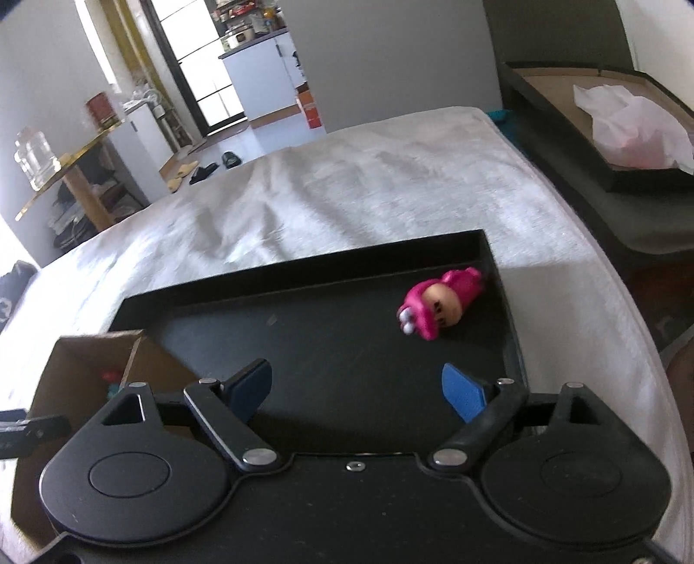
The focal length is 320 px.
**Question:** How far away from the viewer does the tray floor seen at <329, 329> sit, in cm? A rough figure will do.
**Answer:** 26 centimetres.

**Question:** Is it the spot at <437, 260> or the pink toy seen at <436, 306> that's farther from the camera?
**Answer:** The spot at <437, 260>.

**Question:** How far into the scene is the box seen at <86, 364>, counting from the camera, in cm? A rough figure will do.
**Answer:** 22 centimetres.

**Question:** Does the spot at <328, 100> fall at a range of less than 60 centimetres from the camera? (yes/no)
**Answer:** No.

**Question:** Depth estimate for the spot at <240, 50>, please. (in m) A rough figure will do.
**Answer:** 1.97 metres.

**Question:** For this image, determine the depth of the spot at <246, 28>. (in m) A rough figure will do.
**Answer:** 1.90 metres.

